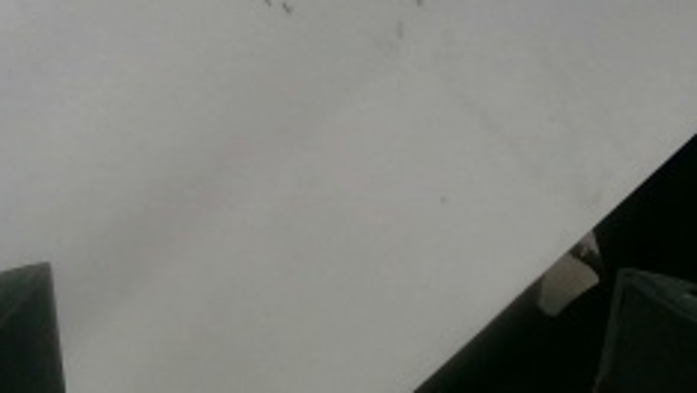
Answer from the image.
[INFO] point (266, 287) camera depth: 0.261 m.
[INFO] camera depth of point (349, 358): 0.270 m.
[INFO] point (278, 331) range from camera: 0.263 m.
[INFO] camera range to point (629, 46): 0.291 m.
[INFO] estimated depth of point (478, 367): 0.374 m.
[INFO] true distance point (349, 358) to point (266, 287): 0.047 m.
